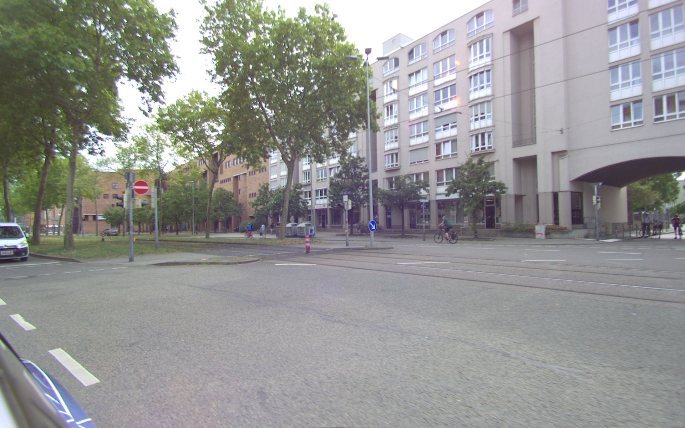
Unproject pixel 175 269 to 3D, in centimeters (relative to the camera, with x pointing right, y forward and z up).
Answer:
(-587, 1295, -199)

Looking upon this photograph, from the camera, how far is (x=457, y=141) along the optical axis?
112 feet

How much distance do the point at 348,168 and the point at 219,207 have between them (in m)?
37.6

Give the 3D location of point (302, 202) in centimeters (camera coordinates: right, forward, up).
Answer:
(-489, 4986, 144)

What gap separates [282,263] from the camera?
1349 centimetres

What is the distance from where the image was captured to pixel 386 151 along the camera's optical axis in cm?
4139

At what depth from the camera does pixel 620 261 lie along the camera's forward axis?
11.9m

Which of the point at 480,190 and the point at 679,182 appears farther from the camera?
the point at 679,182

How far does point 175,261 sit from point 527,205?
93.2 feet

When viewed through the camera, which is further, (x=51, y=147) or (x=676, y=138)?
(x=51, y=147)

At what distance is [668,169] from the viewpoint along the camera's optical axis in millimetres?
30161

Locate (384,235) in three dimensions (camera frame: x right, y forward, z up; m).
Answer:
(5.37, 40.34, -2.50)

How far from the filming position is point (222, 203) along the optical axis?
68764 mm

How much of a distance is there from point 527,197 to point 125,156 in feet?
144

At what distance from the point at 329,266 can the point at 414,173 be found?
2829 cm

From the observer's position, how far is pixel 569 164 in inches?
1068

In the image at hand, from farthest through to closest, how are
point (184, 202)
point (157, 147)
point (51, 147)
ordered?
point (184, 202) → point (157, 147) → point (51, 147)

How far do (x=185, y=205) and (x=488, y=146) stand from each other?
49378mm

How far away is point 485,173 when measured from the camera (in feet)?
88.8

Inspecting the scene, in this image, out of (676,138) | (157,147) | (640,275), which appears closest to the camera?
(640,275)

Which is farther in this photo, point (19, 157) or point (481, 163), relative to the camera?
point (19, 157)

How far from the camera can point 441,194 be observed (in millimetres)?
35864

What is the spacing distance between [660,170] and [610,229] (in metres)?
6.23
